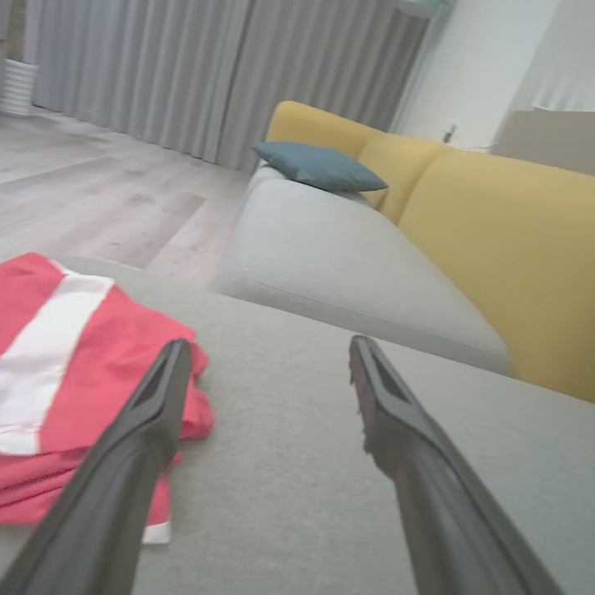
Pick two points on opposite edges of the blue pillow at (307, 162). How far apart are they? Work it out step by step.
Actual size ≈ 63.5 cm
Opposite edges: (254, 146), (386, 187)
Size in the image = √((386 − 254)² + (187 − 146)²) = 138 px
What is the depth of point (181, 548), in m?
0.210
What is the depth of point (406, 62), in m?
3.295
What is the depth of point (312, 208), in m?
1.181
